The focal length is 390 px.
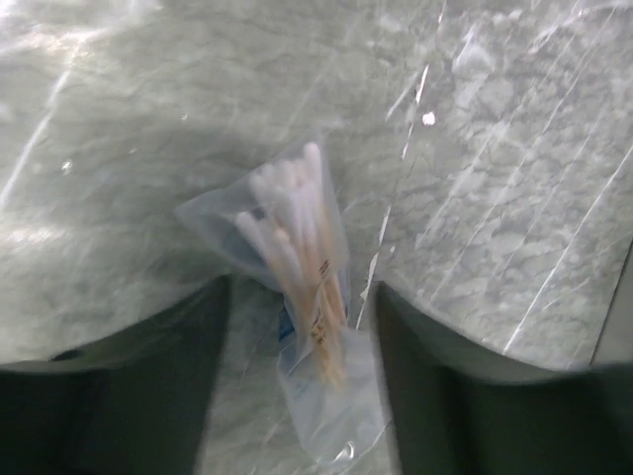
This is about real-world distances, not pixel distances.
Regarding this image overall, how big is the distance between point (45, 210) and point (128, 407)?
0.274 feet

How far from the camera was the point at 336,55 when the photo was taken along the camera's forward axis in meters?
0.15

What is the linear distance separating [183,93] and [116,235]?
2.10 inches

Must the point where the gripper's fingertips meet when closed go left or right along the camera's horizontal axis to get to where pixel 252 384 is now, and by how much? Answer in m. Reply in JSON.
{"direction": "left", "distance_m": 0.022}

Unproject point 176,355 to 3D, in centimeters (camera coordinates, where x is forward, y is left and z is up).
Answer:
(9.3, 3.3, -2.8)

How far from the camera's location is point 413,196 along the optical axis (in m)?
0.18

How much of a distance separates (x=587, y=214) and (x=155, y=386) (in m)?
0.26

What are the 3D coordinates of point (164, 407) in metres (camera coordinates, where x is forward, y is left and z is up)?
(0.086, 0.034, -0.037)

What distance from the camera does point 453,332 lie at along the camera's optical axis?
0.10m

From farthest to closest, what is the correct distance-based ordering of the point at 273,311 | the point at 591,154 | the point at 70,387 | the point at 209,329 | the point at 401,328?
the point at 591,154
the point at 273,311
the point at 209,329
the point at 401,328
the point at 70,387

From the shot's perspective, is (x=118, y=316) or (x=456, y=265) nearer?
(x=118, y=316)

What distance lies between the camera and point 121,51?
11.9 centimetres

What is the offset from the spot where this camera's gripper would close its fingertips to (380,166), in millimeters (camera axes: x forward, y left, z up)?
(19, -34, 50)

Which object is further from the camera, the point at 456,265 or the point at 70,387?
the point at 456,265

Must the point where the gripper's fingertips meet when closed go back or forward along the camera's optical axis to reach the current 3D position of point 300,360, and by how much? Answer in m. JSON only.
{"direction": "forward", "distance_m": 0.022}

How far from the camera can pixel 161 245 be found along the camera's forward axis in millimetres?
139

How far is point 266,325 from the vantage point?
16.6 cm

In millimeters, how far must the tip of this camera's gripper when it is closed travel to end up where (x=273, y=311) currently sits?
24

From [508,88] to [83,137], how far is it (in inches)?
7.29

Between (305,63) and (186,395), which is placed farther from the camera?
(305,63)

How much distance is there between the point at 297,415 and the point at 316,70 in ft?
0.50

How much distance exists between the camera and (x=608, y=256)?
262mm

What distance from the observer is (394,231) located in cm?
18.1

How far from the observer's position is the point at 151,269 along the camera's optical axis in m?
0.14

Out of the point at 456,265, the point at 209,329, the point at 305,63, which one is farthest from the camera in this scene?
the point at 456,265

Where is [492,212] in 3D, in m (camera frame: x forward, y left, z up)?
(0.204, -0.094, 0.015)
